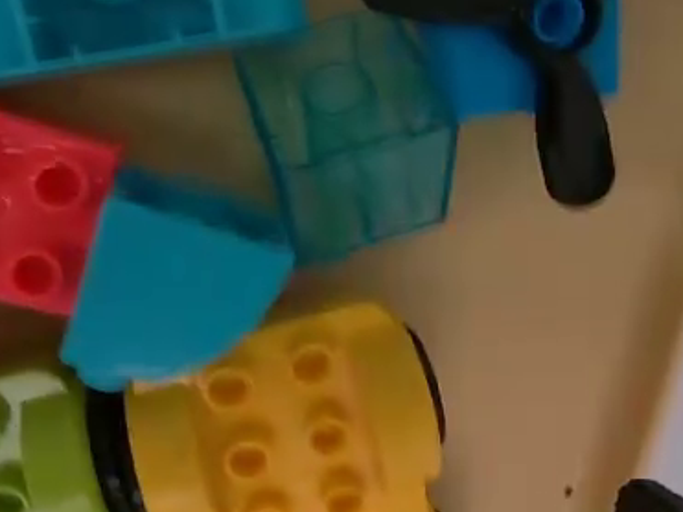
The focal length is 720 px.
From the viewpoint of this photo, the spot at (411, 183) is 13 cm away.
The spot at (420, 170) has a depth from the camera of 13 cm.
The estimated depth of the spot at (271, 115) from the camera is 13 cm.
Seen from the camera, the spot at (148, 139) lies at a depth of 14 cm.
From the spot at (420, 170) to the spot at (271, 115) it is 3 cm.
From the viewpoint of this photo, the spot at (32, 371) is 13 cm away.
